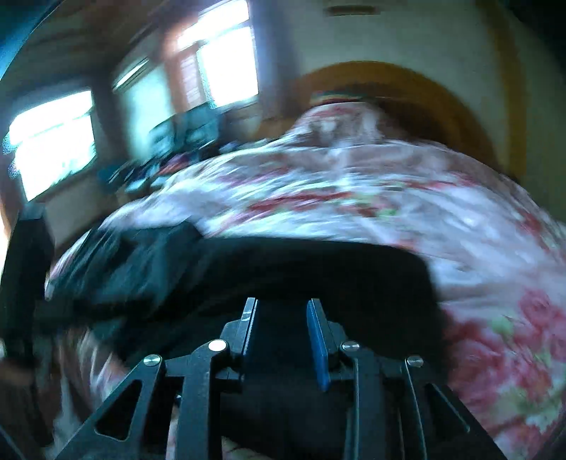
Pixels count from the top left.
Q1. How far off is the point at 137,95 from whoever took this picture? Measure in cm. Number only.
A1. 198

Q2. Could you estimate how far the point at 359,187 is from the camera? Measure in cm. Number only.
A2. 44

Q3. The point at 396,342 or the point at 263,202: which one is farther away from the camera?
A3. point at 263,202

